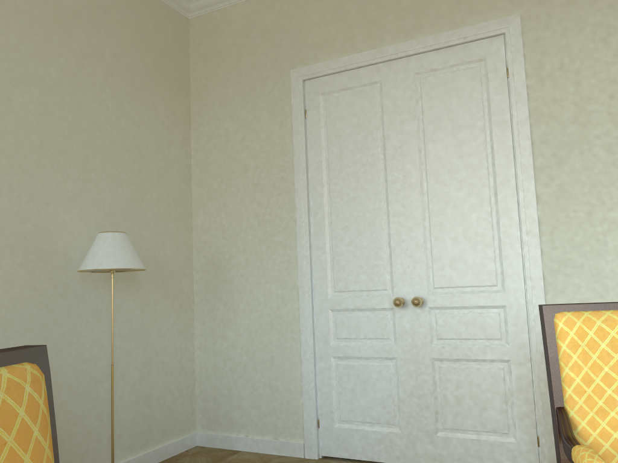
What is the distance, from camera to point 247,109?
4.20 m

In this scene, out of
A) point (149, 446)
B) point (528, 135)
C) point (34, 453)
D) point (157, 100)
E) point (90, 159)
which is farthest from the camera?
point (157, 100)

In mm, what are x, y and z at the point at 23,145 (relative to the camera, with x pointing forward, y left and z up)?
(3048, 1628, 490)

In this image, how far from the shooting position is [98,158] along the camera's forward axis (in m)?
3.53

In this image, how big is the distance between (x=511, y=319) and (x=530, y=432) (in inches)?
25.9

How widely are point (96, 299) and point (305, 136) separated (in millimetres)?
1832

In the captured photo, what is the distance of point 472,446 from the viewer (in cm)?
327

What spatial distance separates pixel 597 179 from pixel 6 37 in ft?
11.3

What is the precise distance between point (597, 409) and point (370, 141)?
244 centimetres

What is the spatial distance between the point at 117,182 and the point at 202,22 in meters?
1.69

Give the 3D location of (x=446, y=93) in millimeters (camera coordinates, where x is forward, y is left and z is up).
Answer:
(3521, -907, 911)

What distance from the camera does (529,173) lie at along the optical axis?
3224 millimetres

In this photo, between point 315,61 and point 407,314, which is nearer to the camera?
point 407,314

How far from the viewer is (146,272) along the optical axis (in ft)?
12.6

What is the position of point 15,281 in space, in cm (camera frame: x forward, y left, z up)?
(294, 161, -27)

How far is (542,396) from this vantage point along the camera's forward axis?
310 cm

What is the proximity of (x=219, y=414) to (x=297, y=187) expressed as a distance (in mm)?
1838

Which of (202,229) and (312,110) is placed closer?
(312,110)

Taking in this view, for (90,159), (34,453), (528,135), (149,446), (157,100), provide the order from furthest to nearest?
(157,100) → (149,446) → (90,159) → (528,135) → (34,453)

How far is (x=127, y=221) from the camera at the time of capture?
12.2 ft

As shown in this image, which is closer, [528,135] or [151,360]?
[528,135]

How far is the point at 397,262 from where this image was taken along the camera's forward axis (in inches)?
141

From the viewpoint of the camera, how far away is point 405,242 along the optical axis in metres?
3.56
